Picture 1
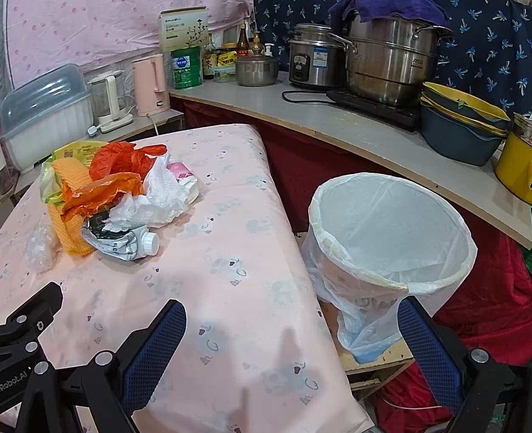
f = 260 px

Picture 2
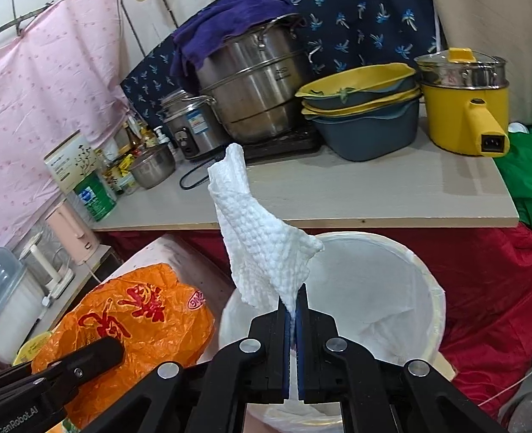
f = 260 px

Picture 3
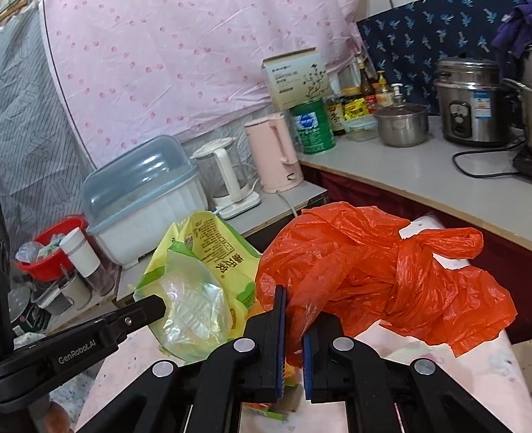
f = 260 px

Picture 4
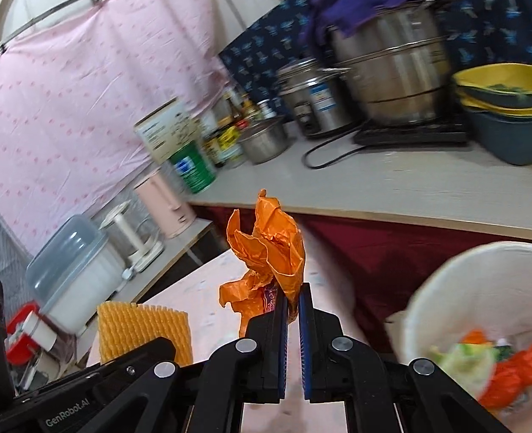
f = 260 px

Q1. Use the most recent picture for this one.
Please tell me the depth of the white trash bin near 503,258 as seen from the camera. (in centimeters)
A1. 22.7 cm

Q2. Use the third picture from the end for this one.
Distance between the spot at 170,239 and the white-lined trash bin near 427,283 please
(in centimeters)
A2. 58.6 cm

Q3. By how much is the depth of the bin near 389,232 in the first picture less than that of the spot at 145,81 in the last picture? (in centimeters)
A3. 53.8 cm

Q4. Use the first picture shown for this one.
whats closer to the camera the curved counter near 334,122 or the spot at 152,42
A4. the curved counter near 334,122

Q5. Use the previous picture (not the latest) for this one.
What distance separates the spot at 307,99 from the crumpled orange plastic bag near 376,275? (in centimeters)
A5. 85.8 cm

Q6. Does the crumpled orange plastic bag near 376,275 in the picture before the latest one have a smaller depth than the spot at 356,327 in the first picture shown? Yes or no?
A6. yes

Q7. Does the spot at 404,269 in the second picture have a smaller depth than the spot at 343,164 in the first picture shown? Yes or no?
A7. yes

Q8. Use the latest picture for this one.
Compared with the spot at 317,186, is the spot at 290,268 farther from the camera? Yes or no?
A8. no

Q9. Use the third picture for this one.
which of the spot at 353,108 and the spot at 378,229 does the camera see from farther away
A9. the spot at 353,108

